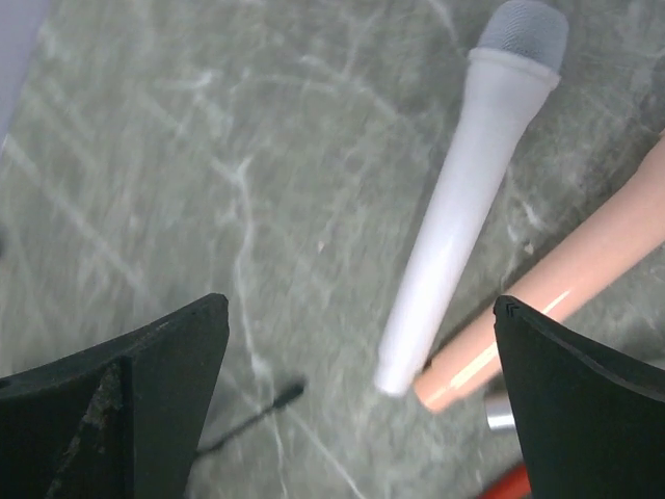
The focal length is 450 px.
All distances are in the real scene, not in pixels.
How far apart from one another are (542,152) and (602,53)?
6.2cm

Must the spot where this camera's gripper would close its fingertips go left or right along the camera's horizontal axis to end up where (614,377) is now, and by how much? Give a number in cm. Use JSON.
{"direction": "right", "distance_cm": 4.0}

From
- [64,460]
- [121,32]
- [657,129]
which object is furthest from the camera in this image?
[121,32]

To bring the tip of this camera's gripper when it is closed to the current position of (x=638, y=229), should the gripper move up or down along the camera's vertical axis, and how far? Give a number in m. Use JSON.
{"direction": "up", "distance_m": 0.028}

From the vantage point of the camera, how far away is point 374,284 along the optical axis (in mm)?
300

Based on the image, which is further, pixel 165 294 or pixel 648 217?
pixel 165 294

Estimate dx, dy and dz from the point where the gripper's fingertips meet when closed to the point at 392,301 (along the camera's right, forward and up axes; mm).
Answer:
(31, 149, -17)

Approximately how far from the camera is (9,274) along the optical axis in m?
0.403

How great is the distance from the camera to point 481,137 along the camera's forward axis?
0.234 m

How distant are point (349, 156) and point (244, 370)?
17.5 centimetres

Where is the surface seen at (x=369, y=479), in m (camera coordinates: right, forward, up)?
(0.027, 0.320, -0.164)

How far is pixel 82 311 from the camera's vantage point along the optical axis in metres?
0.383

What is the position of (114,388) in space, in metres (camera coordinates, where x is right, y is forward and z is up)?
(-0.042, 0.091, -0.027)

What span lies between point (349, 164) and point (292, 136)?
0.145 ft

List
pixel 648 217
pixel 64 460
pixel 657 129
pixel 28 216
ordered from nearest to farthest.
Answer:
pixel 64 460 → pixel 648 217 → pixel 657 129 → pixel 28 216

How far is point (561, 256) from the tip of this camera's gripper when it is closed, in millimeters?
146

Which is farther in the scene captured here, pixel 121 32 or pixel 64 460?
pixel 121 32

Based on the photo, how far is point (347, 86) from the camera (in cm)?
28.9

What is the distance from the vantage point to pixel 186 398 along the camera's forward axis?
0.402ft

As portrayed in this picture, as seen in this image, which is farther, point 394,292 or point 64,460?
point 394,292

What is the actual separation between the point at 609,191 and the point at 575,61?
7.7 centimetres

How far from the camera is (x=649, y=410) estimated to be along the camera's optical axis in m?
0.059

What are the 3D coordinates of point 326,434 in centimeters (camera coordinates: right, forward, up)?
(-0.3, 32.6, -13.3)

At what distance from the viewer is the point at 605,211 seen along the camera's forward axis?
0.225 meters

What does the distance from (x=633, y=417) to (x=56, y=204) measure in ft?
1.358

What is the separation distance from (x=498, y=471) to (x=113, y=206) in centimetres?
33.7

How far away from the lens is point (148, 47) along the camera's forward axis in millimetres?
333
